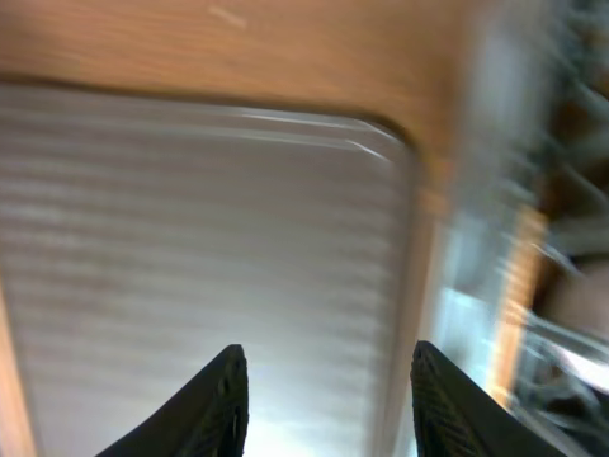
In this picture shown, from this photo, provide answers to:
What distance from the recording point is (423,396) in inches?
3.34

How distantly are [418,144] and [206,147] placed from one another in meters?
0.149

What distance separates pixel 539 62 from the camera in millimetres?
256

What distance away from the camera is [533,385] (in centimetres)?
24.8

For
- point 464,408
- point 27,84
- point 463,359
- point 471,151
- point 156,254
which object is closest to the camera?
point 464,408

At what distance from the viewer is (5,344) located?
1.003ft

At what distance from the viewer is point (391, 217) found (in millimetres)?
277

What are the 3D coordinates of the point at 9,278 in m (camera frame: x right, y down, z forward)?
(-0.217, 0.037, 0.309)

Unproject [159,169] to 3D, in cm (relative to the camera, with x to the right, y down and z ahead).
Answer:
(-10.4, -4.3, 30.0)

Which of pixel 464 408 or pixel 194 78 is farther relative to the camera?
pixel 194 78

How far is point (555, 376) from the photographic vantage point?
24.7 centimetres

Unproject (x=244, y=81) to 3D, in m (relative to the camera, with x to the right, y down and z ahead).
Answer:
(-0.043, -0.106, 0.298)

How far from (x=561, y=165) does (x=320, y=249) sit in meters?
0.165

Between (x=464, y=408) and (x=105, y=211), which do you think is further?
(x=105, y=211)

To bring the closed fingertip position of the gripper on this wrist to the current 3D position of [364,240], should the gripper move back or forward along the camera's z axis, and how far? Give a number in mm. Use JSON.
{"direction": "forward", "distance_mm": 183}

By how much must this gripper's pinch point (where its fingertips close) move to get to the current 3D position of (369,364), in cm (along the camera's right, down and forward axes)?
(4.0, 5.6, 17.7)

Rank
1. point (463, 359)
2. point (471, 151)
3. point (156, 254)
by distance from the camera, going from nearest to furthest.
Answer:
1. point (463, 359)
2. point (471, 151)
3. point (156, 254)

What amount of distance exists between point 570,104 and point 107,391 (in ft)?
1.202

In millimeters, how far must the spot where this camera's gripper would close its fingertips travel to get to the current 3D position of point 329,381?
193

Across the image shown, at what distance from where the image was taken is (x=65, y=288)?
303 millimetres

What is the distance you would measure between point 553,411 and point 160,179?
301mm

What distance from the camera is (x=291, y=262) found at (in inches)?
11.19

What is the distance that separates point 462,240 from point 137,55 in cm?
26.8

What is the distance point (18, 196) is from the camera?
1.024 ft

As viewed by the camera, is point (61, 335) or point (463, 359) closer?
point (463, 359)

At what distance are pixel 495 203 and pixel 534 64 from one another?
9.4 centimetres

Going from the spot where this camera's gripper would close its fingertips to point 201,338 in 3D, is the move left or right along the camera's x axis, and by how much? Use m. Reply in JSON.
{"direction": "left", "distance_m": 0.075}
